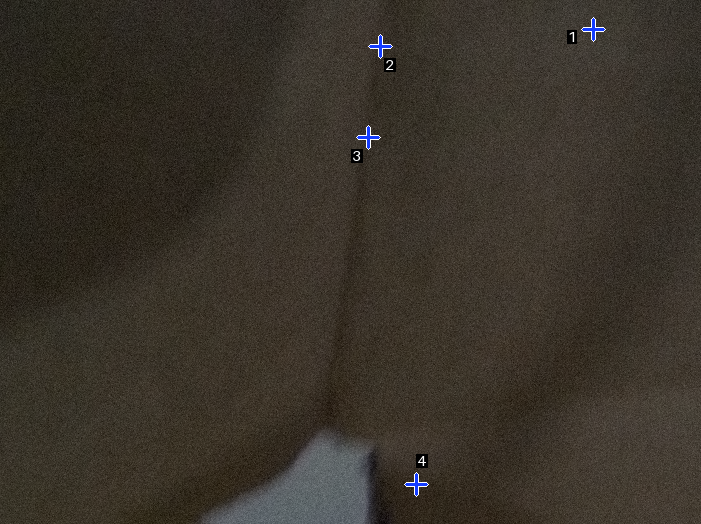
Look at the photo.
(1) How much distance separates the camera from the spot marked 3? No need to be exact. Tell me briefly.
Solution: I'd estimate 7 centimeters.
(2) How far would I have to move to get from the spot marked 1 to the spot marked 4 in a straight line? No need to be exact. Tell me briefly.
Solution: It's about 4 centimeters.
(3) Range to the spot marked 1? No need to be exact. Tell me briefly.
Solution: The spot marked 1 sits about 7 centimeters away.
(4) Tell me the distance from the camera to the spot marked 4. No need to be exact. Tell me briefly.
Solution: 8 centimeters or so.
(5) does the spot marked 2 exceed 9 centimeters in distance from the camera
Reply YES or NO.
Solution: NO.
